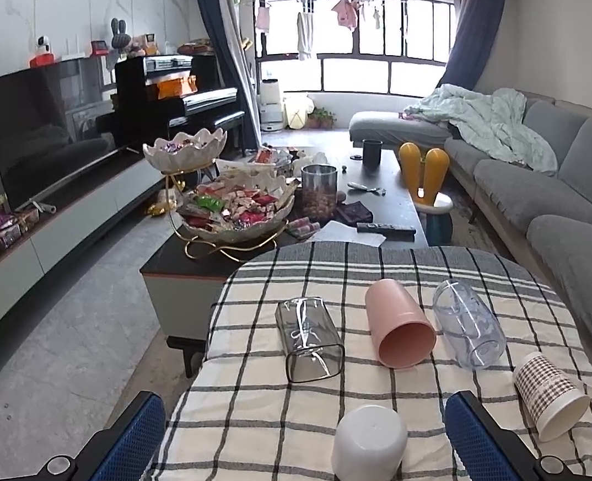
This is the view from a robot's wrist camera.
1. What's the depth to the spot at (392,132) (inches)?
Roughly 96.1 inches.
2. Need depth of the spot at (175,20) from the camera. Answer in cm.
Somewhere near 279.6 centimetres.
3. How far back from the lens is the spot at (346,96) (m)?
The camera is 4.485 metres from the spot at (346,96).
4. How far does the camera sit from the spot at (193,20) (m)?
Close to 3.043 metres.
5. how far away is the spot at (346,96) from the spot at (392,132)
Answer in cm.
roughly 237.8 centimetres
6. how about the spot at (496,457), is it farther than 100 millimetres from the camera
nope
